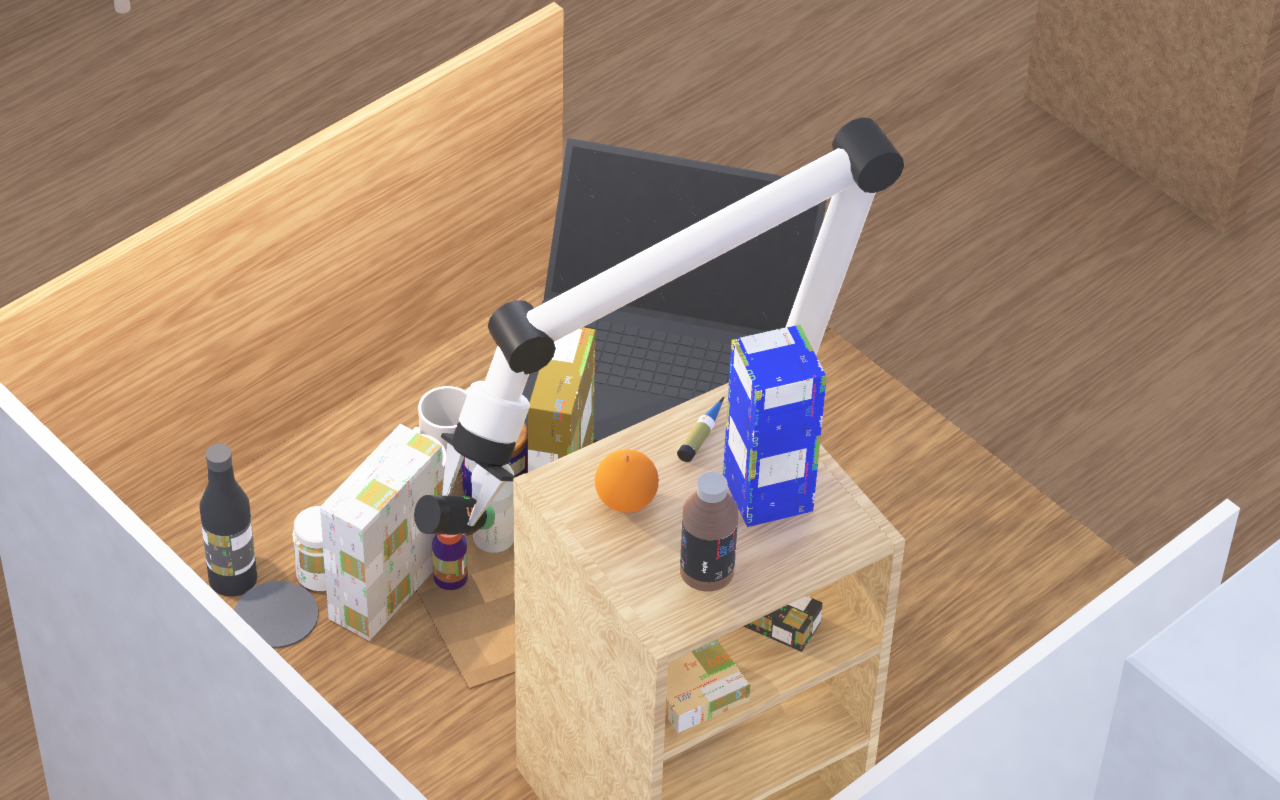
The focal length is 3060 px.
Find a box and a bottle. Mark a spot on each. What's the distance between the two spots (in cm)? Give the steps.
Box: pixel (703, 686), depth ≈ 321.0 cm
Bottle: pixel (709, 535), depth ≈ 305.6 cm
Gap in the image plane ≈ 16.5 cm
Depth gap = 321.0 − 305.6 = 15.4 cm
Total distance = √(gap in the image plane² + depth gap²) = √(16.5² + 15.4²) = 22.6 cm
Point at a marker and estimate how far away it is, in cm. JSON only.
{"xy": [699, 433], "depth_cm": 324.5}
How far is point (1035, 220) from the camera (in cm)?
520.9
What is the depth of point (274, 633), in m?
3.717
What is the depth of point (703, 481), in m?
3.041
